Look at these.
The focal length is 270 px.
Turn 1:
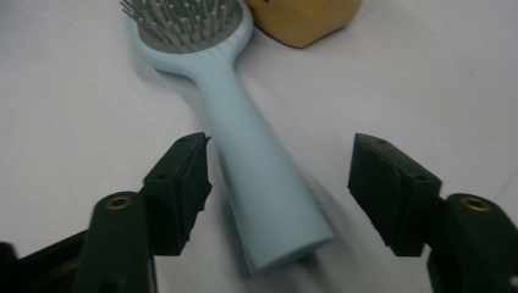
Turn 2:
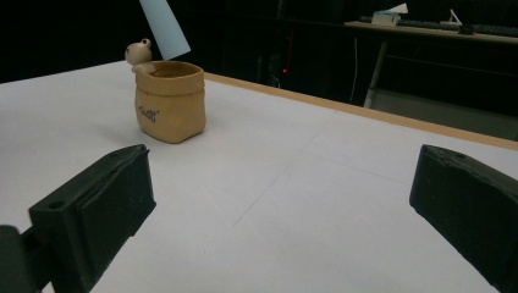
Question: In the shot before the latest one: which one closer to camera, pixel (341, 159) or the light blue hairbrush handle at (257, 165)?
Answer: the light blue hairbrush handle at (257, 165)

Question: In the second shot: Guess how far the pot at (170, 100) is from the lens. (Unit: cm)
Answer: ~28 centimetres

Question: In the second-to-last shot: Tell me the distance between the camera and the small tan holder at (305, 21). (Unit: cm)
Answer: ~15 centimetres

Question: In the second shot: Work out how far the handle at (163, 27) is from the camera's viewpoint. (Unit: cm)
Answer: ~27 centimetres

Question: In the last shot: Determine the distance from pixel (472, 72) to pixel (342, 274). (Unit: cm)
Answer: ~159 centimetres

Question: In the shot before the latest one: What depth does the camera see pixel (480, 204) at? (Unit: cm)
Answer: ~6 centimetres

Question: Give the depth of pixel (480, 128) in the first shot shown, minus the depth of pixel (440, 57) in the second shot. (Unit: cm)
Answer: -123 centimetres

